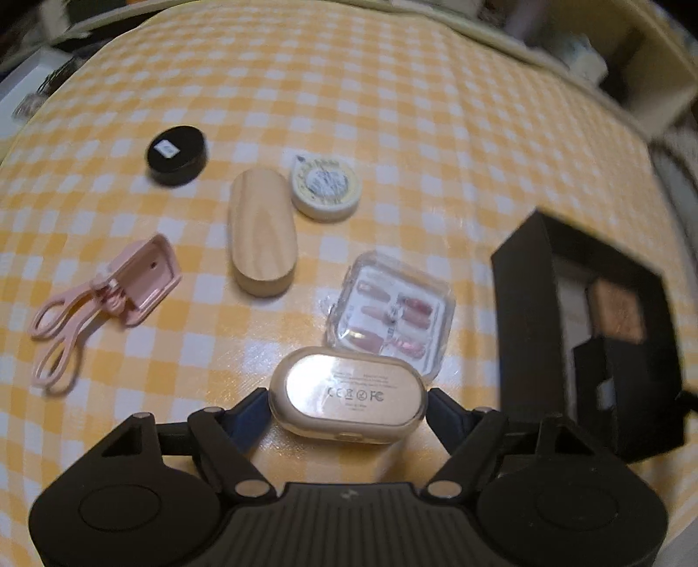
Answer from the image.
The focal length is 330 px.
How far do you reckon point (211, 341) is from point (246, 110), in inches? Digits only. Answer: 8.0
Which is the more faraway one, point (93, 325) or point (335, 492)? Answer: point (93, 325)
whether point (431, 56) is farther from the viewer than point (246, 110)
Write 1 for yes and 0 for no. Answer: 1
Say the depth of point (317, 385). Use inches. Digits only. Answer: 5.1
Is the separation between point (211, 341) and the camera under 10 in? Write 1 for yes and 0 for no. Answer: 1
What distance is point (481, 283) from the camera at, in inches? Digits only. Answer: 9.2
Could you work out the distance between point (431, 56) and point (481, 283), in inches? Digits only. Answer: 12.7
